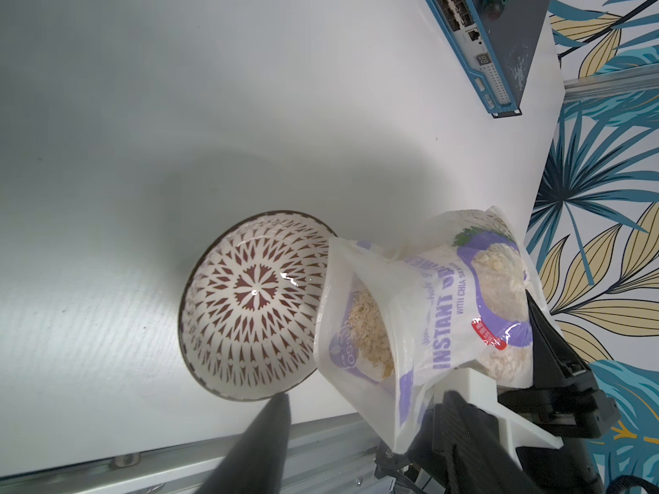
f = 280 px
### What's the fingertip-to-target distance if the target is the patterned bowl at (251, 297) (centimetres)? Roughly is fine. Digits only.
14

